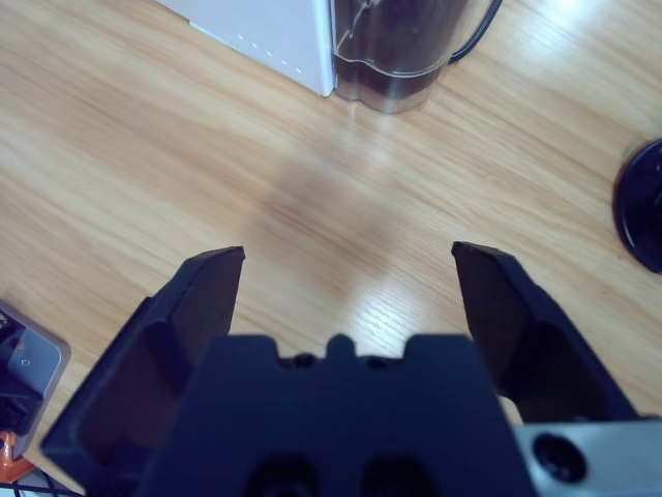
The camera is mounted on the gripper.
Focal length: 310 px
(1) Find the real distance, not the image one, between pixel <24, 376> and the tank at <404, 46>. Report lengths in cm.
Solution: 35.3 centimeters
(2) Compute the depth of pixel <626, 282> in camera coordinates. Report lengths in cm.
Solution: 23.5 centimeters
(3) Which would the camera see as farther away: pixel <24, 376> or the tank at <404, 46>?
Solution: pixel <24, 376>
(4) Depth to pixel <372, 246>, please. Report lengths in cm.
Solution: 23.6 centimeters
